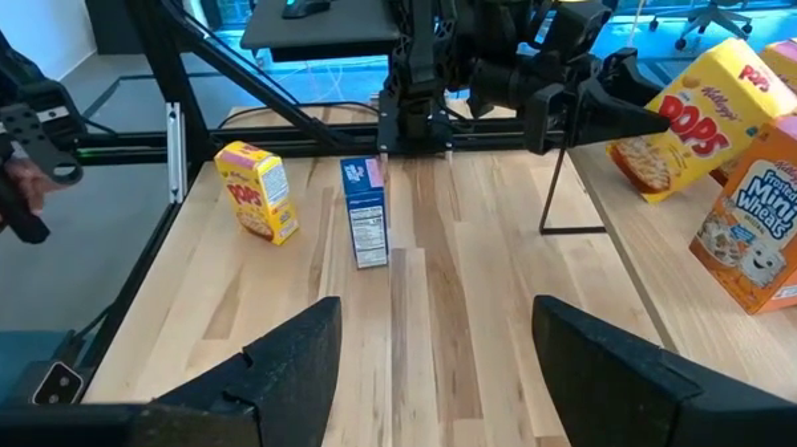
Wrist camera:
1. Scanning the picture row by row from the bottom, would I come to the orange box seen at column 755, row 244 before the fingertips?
No.
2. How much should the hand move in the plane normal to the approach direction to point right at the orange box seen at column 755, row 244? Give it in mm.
In the end effector's frame, pointing the fingers straight at the orange box seen at column 755, row 244 calls for a shift of 234 mm right and 52 mm down.
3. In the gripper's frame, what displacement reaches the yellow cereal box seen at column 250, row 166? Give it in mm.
Move 187 mm left, 41 mm down and 404 mm forward.
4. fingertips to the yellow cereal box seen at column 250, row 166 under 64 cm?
yes
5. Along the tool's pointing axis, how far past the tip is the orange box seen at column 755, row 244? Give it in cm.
18.1 cm or so.
